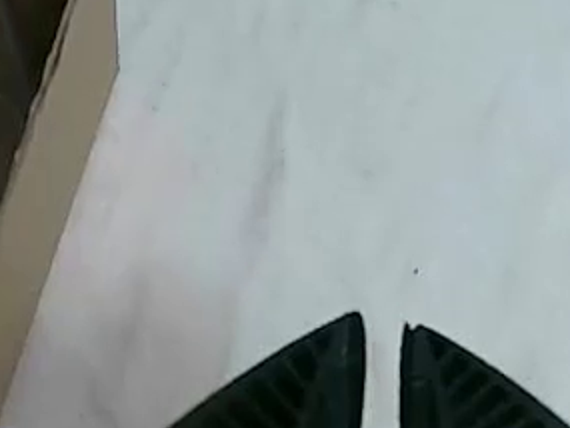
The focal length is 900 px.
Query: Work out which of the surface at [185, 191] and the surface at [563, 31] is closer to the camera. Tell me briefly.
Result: The surface at [185, 191], it seems.
